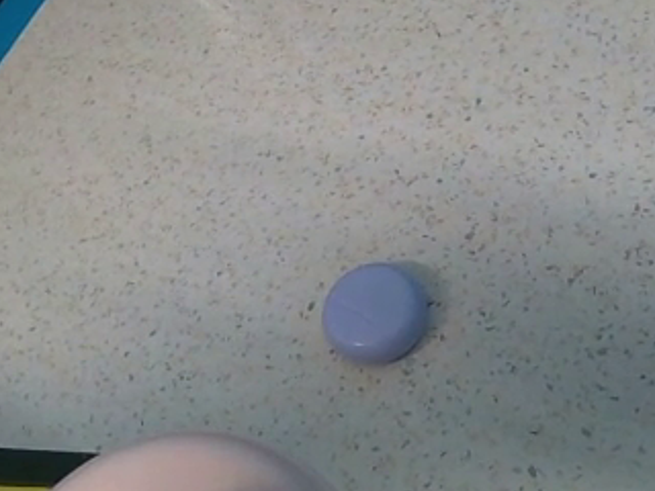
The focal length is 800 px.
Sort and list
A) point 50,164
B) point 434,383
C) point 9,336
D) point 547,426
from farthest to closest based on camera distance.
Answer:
point 50,164, point 9,336, point 434,383, point 547,426

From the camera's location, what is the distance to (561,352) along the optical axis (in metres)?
0.344

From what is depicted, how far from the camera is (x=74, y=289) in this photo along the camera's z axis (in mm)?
482

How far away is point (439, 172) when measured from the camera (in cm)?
42.0

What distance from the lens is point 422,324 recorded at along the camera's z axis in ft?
1.204

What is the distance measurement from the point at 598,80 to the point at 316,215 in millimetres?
159

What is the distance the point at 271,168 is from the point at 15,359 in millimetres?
192

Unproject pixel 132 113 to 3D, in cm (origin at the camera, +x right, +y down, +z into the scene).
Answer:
(-13.7, -9.2, 55.3)

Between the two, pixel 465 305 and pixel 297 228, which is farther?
pixel 297 228

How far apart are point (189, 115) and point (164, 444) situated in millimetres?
445

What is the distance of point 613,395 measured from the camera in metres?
0.327

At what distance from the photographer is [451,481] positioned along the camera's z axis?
1.092 feet

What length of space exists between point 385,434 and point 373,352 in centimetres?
3.6

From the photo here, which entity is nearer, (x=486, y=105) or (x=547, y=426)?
(x=547, y=426)

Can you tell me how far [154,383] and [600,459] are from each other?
0.733ft

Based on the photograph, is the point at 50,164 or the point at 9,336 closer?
the point at 9,336

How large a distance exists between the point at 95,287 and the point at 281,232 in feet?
0.406

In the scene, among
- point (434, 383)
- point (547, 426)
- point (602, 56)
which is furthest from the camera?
point (602, 56)

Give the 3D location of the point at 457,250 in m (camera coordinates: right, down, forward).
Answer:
(0.062, 0.003, 0.391)

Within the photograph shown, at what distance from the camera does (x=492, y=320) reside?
36.5 centimetres

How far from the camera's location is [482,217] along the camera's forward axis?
39.5 cm

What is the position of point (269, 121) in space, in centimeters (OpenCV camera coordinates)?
(-3.6, -7.6, 49.2)

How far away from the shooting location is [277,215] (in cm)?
44.8
